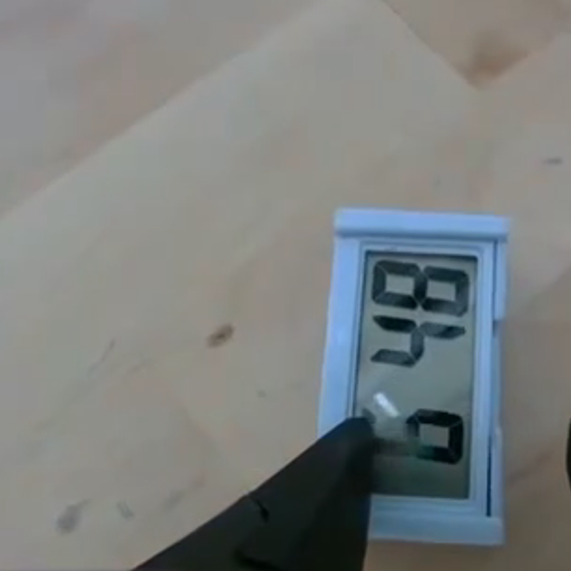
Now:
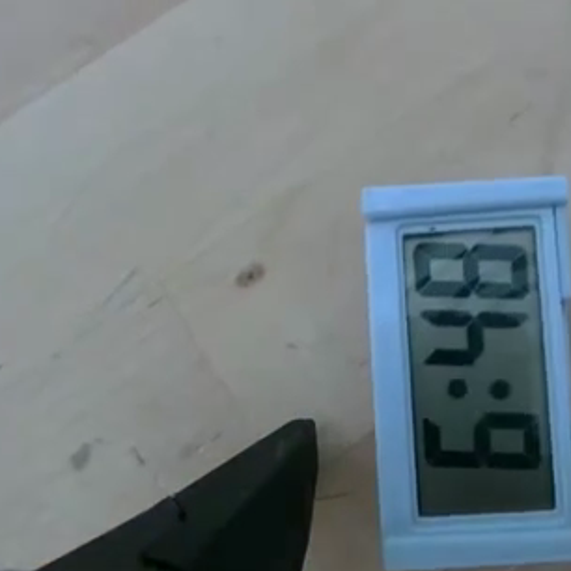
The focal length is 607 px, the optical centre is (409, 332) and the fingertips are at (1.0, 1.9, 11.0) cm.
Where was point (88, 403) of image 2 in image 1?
[76, 468]
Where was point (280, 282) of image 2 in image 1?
[248, 339]
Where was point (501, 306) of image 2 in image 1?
[442, 320]
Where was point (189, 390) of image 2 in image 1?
[171, 444]
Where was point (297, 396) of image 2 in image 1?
[269, 437]
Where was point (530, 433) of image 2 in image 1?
[455, 431]
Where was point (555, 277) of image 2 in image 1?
[489, 299]
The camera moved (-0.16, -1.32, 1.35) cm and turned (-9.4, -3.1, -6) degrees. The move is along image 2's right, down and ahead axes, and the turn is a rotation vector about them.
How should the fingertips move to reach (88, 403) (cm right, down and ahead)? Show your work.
Same point in image 1: (76, 468)
Lens distortion: small
Corrected for the turn = (76, 468) rotated by (9.4, 3.1, 6) degrees = (116, 332)
Disparity in y = 332 − 403 = -71 px
Pixels from centre = 332 − 332 = 0 px
Depth = (focal length × move down − pixels from centre × move ahead) ÷ disparity = (607 × (-1.32) − 0 × 1.35) ÷ (-71) = (-801.24 − 0) ÷ (-71) = -801.24 ÷ (-71) = 11.3 cm
Right of the camera = (x − centre x) × depth ÷ focal length = (88 − 409) × 11.3 ÷ 607 = -6.0 cm
Down from the camera = (y − centre y) × depth ÷ focal length = (403 − 332) × 11.3 ÷ 607 = 1.3 cm
From the fingertips = (right, down, depth) − fingertips = (-6.0, 1.3, 11.3) − (1.0, 1.9, 11.0) = (-7.0, -0.6, 0.3) cm
Is that point where the fingertips would close? no
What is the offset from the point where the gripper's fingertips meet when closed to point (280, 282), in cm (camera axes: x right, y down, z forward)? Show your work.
Same point in image 1: (248, 339)
Lens distortion: small
Corrected for the turn = (248, 339) rotated by (9.4, 3.1, 6) degrees = (286, 224)
Disparity in y = 224 − 282 = -58 px
Pixels from centre = 224 − 332 = -108 px
Depth = (focal length × move down − pixels from centre × move ahead) ÷ disparity = (607 × (-1.32) − (-108) × 1.35) ÷ (-58) = (-801.24 − (-145.8)) ÷ (-58) = -655.44 ÷ (-58) = 11.3 cm
Right of the camera = (x − centre x) × depth ÷ focal length = (280 − 409) × 11.3 ÷ 607 = -2.4 cm
Down from the camera = (y − centre y) × depth ÷ focal length = (282 − 332) × 11.3 ÷ 607 = -0.9 cm
From the fingertips = (right, down, depth) − fingertips = (-2.4, -0.9, 11.3) − (1.0, 1.9, 11.0) = (-3.4, -2.8, 0.3) cm
Is that point where the fingertips would close? no
